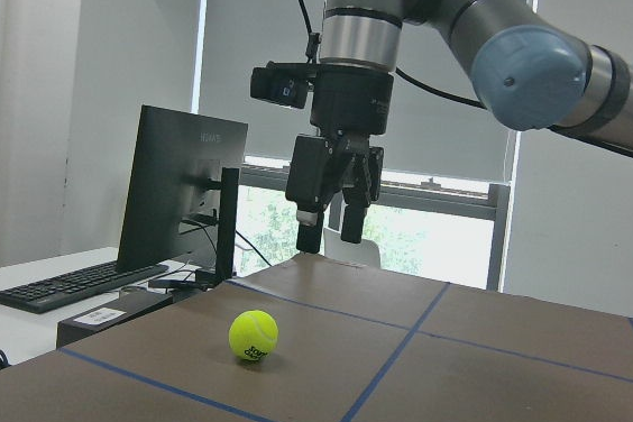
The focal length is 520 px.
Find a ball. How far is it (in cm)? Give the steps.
Location: (255, 330)
Endpoints: (253, 310), (253, 360)
Span in the image = 360 - 310 = 50 px
Actual span ~ 6.7 cm
Depth = focal length * actual span / span in the image = 520 * 6.7 / 50 = 69.7 cm
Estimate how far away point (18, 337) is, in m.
0.935
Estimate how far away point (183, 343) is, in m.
0.764
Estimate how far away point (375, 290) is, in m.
1.145
